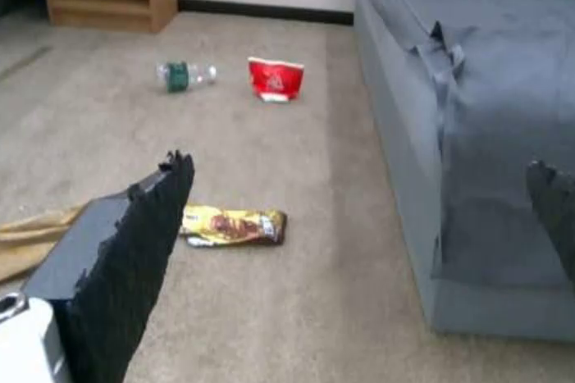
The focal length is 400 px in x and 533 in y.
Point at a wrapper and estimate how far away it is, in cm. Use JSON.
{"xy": [235, 226], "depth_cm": 72.6}
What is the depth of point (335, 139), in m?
1.037
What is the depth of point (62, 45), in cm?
138.4
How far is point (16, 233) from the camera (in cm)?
61.6
